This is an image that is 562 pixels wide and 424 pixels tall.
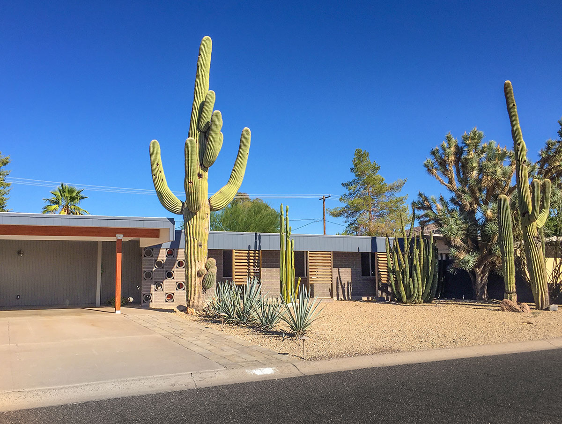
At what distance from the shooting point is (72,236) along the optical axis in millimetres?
14570

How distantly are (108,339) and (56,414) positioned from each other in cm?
457

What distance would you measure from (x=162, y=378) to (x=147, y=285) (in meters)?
10.6

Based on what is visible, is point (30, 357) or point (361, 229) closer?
point (30, 357)

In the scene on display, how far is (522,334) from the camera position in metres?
10.1

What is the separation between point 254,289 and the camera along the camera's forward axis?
11359 mm

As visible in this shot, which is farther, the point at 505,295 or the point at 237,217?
the point at 237,217

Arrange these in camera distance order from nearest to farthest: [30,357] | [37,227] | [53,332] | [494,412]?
[494,412] → [30,357] → [53,332] → [37,227]

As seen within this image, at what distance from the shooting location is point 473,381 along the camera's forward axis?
613cm

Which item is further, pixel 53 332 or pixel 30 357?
pixel 53 332

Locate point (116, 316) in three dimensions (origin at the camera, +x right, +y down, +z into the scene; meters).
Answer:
(-4.82, 3.07, 13.28)

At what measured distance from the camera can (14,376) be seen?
6.16 meters

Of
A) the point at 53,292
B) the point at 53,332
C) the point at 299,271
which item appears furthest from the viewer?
the point at 299,271

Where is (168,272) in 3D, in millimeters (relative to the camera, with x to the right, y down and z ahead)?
(-4161, 2241, 16766)

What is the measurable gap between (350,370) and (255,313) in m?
3.93

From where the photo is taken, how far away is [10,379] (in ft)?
19.7

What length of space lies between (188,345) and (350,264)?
487 inches

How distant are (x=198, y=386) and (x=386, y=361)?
319cm

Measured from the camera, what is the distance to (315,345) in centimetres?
845

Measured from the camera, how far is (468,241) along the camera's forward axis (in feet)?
59.0

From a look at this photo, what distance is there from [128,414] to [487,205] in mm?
17243

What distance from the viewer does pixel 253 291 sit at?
11.2m

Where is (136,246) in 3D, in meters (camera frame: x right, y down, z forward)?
(-5.94, 1.40, 18.53)
